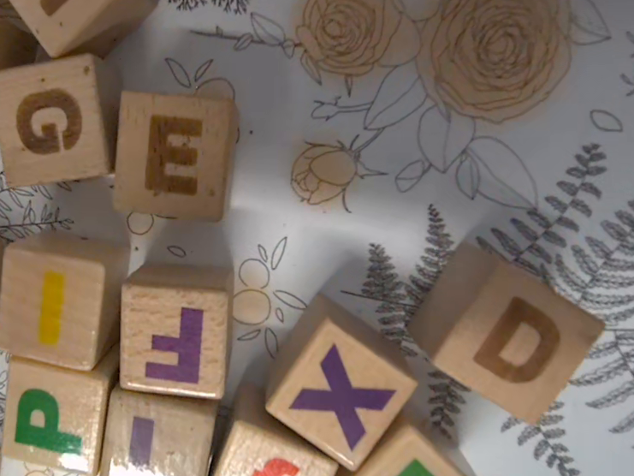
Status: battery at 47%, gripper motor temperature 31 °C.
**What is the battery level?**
The battery is at 47%.

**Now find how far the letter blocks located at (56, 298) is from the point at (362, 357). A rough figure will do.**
Best guess: 8 cm.

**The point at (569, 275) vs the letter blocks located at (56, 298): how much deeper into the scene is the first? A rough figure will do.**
Just about 4 cm.

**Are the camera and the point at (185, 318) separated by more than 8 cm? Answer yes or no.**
yes

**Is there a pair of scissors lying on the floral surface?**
No, there are no scissors in view.

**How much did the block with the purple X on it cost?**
I can't tell what the block cost from the photo.

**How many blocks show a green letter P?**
Just one.

